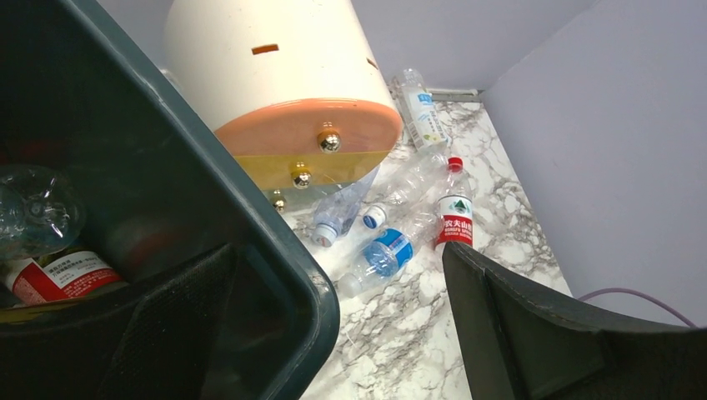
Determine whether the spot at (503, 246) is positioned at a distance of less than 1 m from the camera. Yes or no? Yes
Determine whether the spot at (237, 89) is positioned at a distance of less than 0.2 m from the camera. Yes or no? No
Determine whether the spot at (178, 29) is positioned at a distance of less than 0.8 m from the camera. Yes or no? Yes
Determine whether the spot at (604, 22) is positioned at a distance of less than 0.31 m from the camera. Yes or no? No
